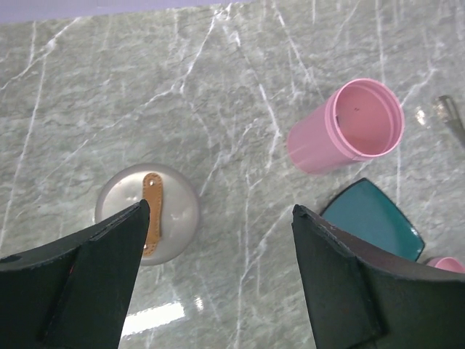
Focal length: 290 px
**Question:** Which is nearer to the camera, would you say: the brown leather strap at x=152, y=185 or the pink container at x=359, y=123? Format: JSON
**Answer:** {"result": "brown leather strap"}

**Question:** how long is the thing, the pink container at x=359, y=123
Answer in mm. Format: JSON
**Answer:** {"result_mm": 178}

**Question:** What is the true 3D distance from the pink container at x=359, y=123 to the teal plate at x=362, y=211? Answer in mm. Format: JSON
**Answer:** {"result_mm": 153}

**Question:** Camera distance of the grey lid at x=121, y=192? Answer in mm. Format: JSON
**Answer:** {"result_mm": 284}

